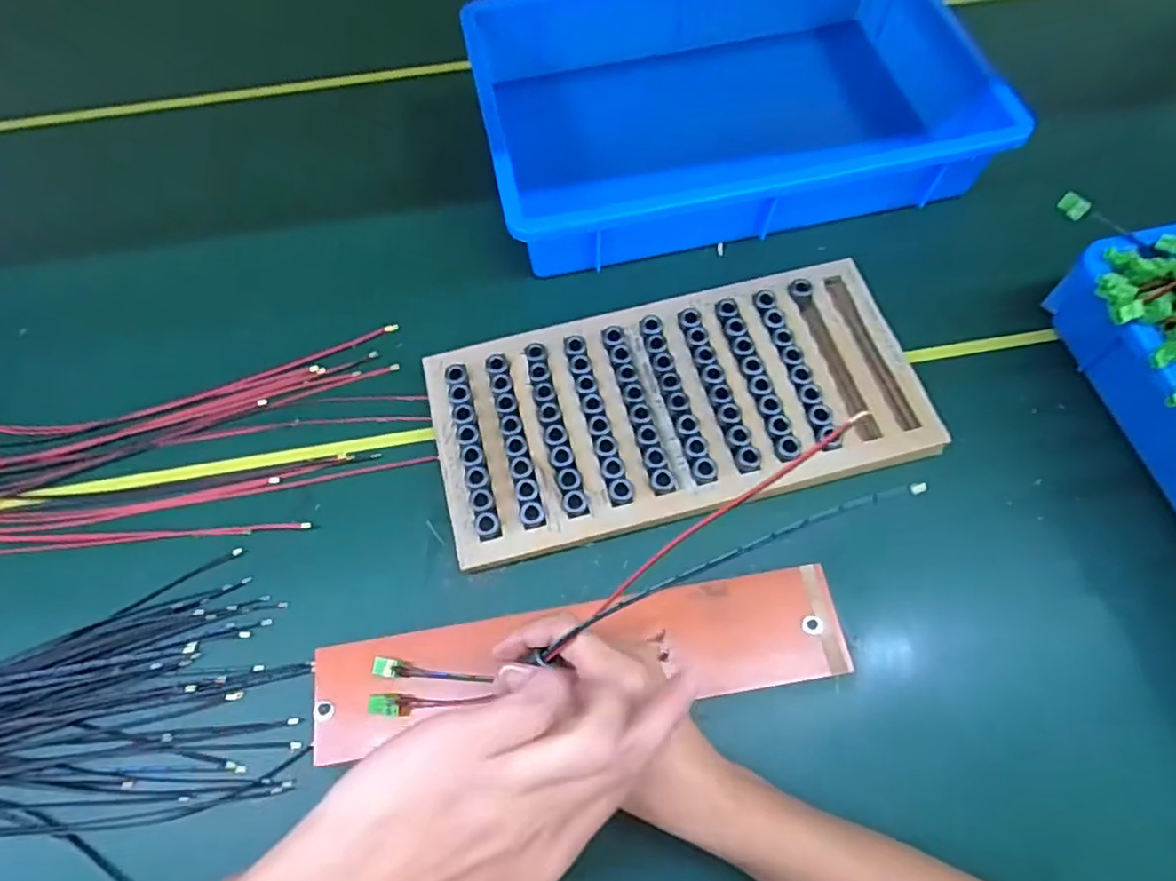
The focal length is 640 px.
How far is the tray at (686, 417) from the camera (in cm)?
49.0
